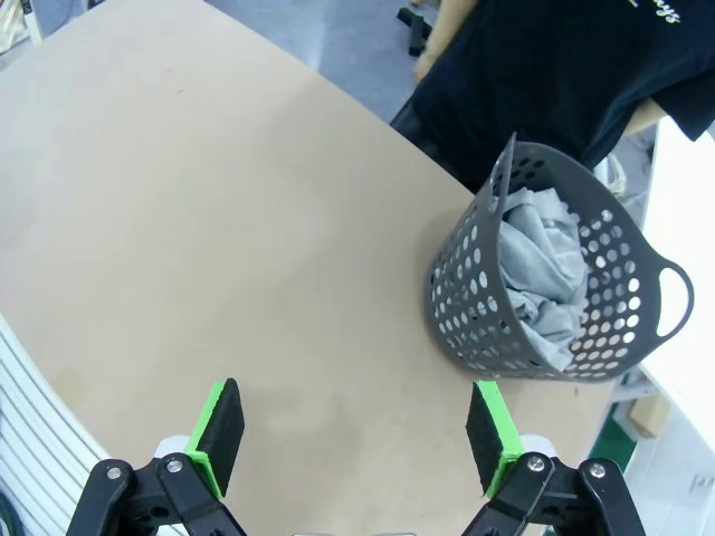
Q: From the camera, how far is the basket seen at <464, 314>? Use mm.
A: The basket seen at <464, 314> has a depth from the camera of 393 millimetres.
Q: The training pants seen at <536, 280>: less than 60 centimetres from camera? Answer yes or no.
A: Yes
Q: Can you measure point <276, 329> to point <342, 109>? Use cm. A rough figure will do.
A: Between point <276, 329> and point <342, 109>, the distance is 35 centimetres.
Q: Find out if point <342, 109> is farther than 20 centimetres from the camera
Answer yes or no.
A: Yes
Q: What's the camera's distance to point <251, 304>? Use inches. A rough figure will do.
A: The z-distance from the camera to point <251, 304> is 18 inches.
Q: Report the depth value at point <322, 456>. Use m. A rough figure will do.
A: The distance between the lens and point <322, 456> is 0.42 metres.
